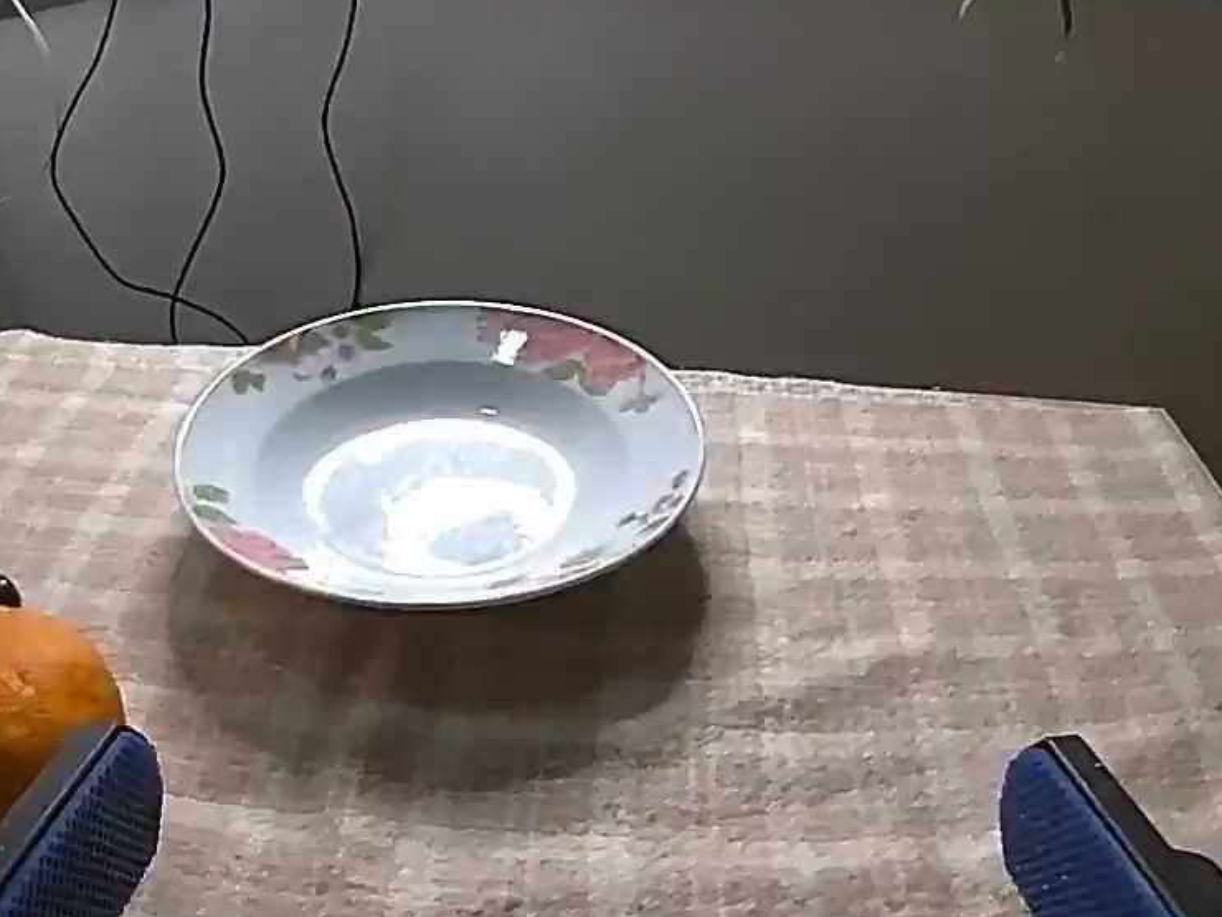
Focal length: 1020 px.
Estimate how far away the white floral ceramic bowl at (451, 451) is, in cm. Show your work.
Real span ≈ 17.7 cm
Opposite edges: (177, 456), (704, 456)
Span in pixels = 704 - 177 = 527 px
Distance = focal length * real span / span in pixels = 1020 * 17.7 / 527 = 34.3 cm
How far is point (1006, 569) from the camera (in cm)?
33.9
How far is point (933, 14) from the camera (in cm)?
61.0
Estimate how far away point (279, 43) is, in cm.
62.8
